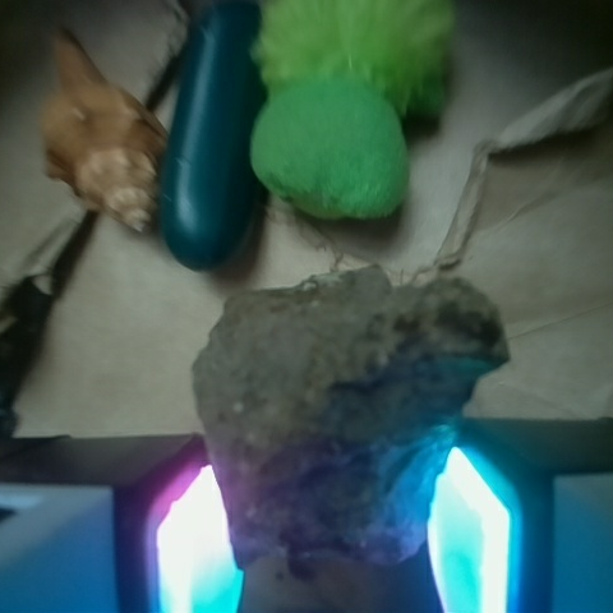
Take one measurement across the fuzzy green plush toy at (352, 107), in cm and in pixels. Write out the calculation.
Physical size ~ 4.1 cm
Endpoints: (267, 104), (438, 111)
Size in the image = sqrt((438 - 267)**2 + (111 - 104)**2) = 171 px
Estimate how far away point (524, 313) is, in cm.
10.3
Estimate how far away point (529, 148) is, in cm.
9.4
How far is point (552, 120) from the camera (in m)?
0.083
